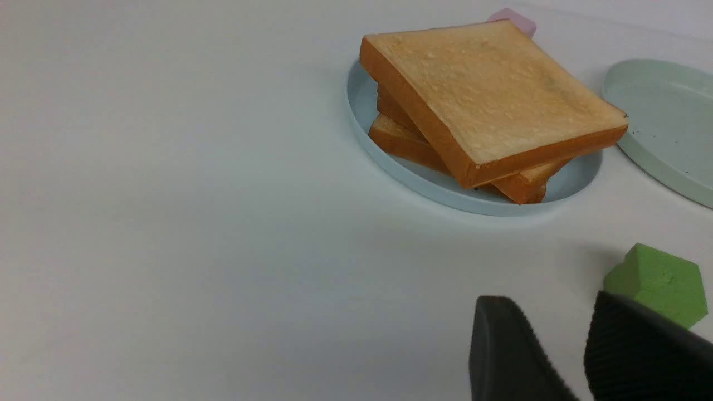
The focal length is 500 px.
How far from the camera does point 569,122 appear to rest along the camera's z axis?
0.309 metres

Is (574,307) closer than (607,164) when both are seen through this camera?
Yes

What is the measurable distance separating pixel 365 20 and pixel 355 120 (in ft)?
0.584

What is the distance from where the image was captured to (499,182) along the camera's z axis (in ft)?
1.028

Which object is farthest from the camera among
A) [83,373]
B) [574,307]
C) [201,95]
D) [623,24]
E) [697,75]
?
[623,24]

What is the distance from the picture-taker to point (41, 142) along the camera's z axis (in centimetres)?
28.9

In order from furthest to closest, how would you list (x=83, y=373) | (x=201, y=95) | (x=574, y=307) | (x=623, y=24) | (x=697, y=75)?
(x=623, y=24)
(x=697, y=75)
(x=201, y=95)
(x=574, y=307)
(x=83, y=373)

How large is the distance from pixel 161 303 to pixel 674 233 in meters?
0.327

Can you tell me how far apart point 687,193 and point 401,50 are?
9.16 inches

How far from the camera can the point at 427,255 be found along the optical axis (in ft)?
0.944

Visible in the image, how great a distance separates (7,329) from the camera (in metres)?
0.213

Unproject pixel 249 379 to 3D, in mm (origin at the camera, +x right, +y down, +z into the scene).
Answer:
(-48, 75, 219)

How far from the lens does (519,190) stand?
0.307 metres

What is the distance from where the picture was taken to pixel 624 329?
104 millimetres

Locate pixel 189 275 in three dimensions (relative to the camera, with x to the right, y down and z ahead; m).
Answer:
(-0.084, 0.034, 0.248)

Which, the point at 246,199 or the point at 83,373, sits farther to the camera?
the point at 246,199

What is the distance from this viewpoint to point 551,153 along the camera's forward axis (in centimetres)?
29.2

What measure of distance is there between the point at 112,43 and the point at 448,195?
10.43 inches

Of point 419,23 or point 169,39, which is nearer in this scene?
point 169,39

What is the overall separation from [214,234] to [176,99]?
12.0 cm

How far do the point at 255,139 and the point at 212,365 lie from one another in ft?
0.508

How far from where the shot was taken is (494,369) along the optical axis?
82mm

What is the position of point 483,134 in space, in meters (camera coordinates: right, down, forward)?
(0.069, -0.040, 0.282)
